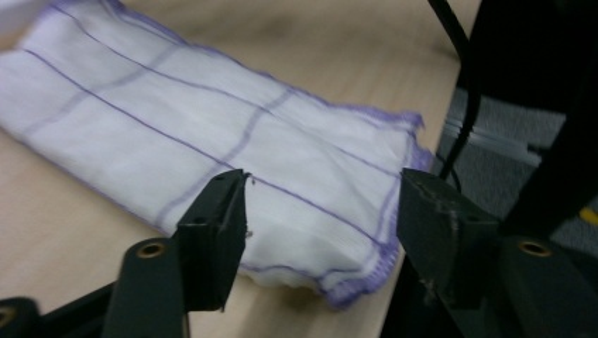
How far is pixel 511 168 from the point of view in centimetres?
98.9

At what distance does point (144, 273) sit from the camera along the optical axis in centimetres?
5.8

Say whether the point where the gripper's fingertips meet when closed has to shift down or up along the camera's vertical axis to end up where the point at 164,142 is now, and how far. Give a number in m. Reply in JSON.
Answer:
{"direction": "up", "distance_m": 0.023}

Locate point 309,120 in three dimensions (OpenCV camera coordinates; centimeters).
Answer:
(0.7, -3.1, 19.6)

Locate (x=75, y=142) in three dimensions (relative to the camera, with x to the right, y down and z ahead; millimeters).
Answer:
(-125, -15, 169)

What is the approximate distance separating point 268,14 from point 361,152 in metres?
0.175

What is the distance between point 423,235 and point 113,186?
14.7cm

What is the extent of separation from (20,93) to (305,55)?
191 mm

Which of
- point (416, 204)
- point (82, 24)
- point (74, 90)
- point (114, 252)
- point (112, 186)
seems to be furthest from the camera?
point (82, 24)

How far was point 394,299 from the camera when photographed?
0.137 meters

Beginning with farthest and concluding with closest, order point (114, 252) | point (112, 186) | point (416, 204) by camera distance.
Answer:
point (112, 186) > point (114, 252) > point (416, 204)

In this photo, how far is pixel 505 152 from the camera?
1025 mm

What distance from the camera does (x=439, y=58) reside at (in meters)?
0.255

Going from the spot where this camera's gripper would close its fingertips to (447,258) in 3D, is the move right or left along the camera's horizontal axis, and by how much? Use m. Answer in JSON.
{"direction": "right", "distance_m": 0.023}

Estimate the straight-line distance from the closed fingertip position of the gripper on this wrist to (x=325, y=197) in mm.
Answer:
48

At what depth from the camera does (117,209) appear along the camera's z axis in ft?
0.482

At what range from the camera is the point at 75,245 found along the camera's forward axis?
0.439 feet

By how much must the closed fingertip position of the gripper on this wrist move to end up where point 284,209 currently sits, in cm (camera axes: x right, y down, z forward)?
(-1.7, 1.3, 4.1)

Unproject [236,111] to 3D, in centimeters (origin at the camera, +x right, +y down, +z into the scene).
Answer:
(-4.0, -3.7, 19.5)

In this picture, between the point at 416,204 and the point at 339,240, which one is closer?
the point at 416,204

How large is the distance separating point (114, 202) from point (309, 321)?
10.8 cm

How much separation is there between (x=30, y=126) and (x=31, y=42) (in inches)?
3.67

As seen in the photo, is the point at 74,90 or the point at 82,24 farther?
the point at 82,24

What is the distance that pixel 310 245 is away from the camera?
143mm

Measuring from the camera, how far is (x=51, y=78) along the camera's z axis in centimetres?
20.1

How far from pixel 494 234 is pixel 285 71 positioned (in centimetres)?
19.1

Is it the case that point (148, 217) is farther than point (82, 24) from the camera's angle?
No
